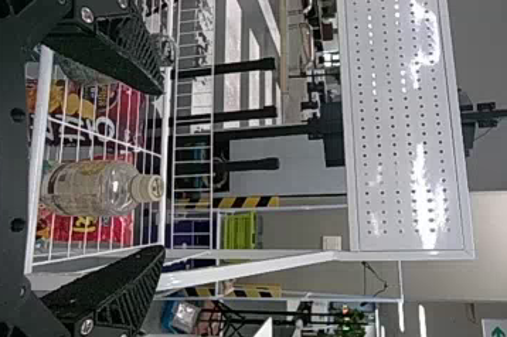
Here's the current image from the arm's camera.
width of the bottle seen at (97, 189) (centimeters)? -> 6.0 cm
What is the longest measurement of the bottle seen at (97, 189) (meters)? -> 0.129 m
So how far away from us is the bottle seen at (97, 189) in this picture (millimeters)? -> 319 mm
